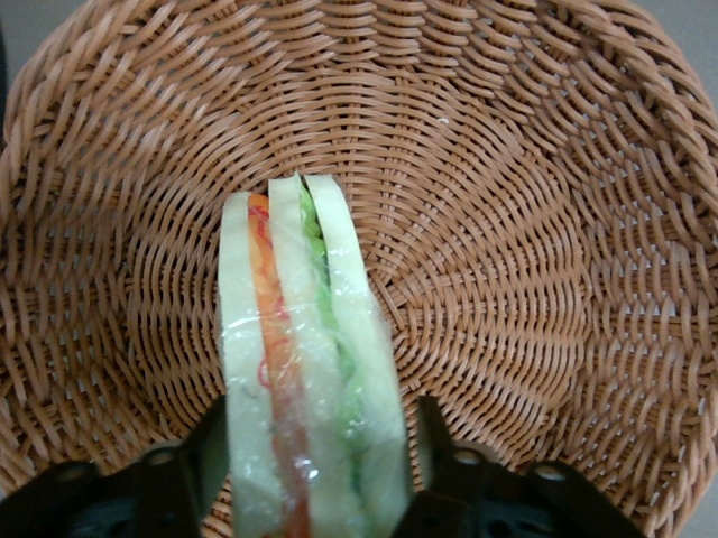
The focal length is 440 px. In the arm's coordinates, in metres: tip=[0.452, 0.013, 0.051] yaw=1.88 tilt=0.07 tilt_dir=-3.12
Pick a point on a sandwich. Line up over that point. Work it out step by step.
Sandwich: at (309, 371)
Where the gripper would land: (329, 414)
Gap right in the image ≈ -0.005 m
Gap up in the image ≈ 0.028 m
Image right, in the arm's axes = (cos(yaw), sin(yaw)) = (cos(1.88), sin(1.88)) = (-0.304, 0.953)
Image up, in the arm's axes = (-sin(yaw), cos(yaw)) = (-0.953, -0.304)
Move = gap right × image right + gap up × image up = -0.005 × (-0.304, 0.953) + 0.028 × (-0.953, -0.304) = (-0.025, -0.013) m
New position = tip + move = (0.452, 0.013) + (-0.025, -0.013) = (0.427, 0.000) m
Length of the move = √((-0.025)² + (-0.013)²) = 0.028 m
Lined up before moving (within 0.02 m)? 0.028 ≥ 0.02, so no
